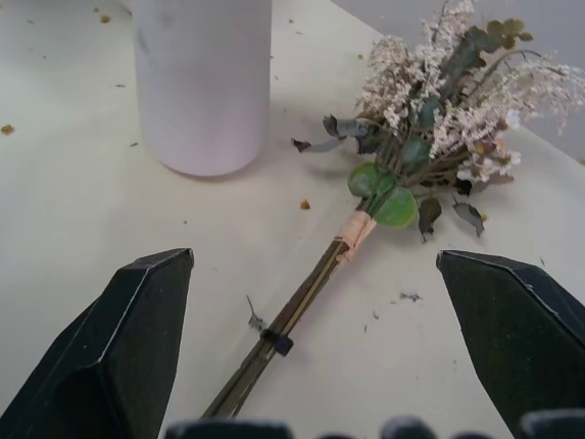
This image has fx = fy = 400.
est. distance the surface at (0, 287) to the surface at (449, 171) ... 10.4 inches
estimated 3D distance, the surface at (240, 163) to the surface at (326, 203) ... 2.5 inches
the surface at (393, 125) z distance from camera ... 10.0 inches
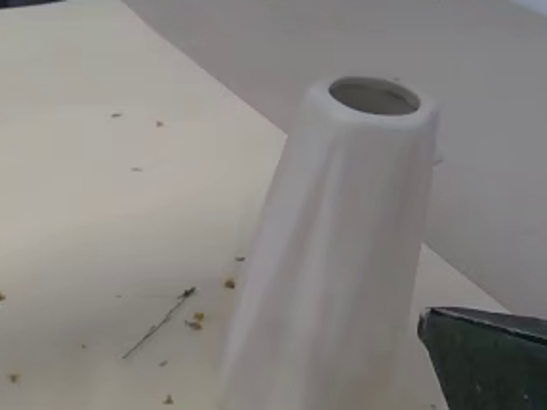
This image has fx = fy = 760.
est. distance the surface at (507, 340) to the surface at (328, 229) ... 6.8 inches
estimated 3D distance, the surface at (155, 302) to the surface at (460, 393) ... 11.3 inches
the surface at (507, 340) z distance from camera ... 3.5 inches
